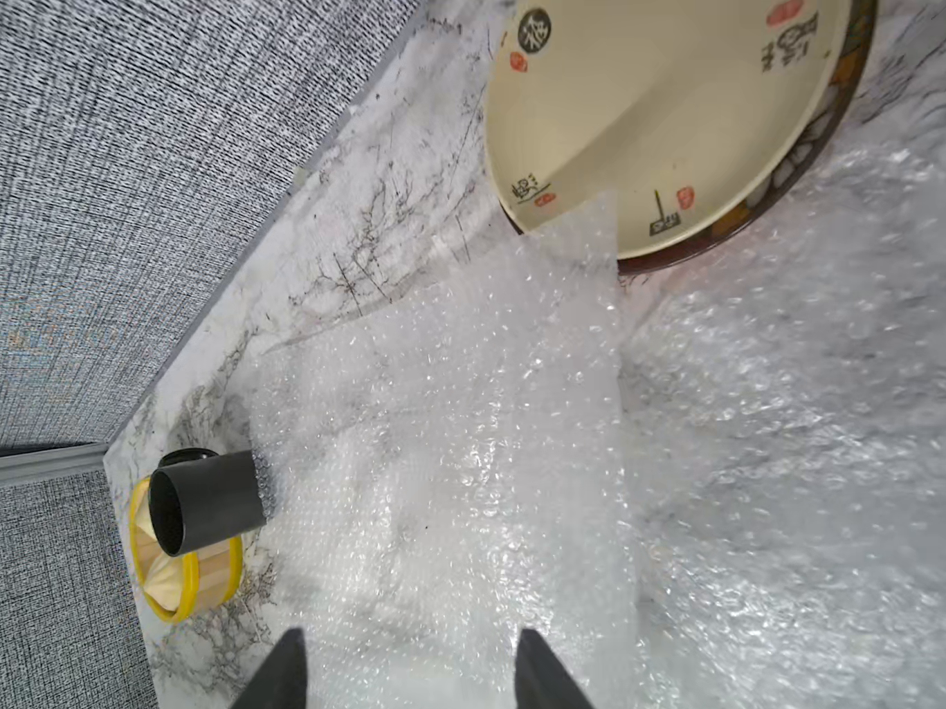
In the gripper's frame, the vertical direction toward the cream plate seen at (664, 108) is up.
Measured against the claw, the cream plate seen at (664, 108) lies right.
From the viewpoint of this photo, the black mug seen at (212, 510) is 43.9 cm away.
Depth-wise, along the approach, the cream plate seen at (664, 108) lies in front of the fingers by 19.7 cm.
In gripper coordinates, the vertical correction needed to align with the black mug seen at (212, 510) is 19.8 cm down.
